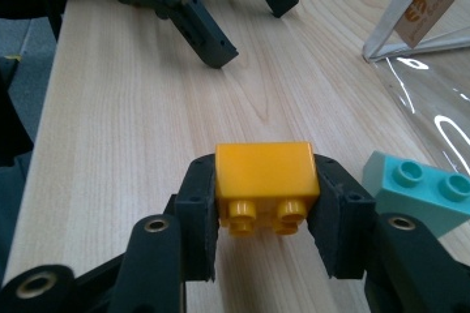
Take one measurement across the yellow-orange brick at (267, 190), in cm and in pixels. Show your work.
Actual size ≈ 2.9 cm
Edges: (266, 142), (268, 227)
Apparent size = √((268 − 266)² + (227 − 142)²) = 85 px
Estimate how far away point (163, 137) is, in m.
0.154
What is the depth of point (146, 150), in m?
0.149
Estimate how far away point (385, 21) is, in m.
0.168
